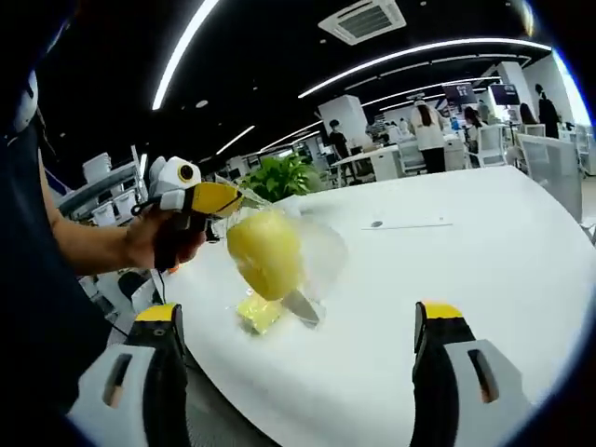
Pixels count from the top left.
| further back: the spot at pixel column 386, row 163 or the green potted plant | spot at pixel column 386, row 163 |
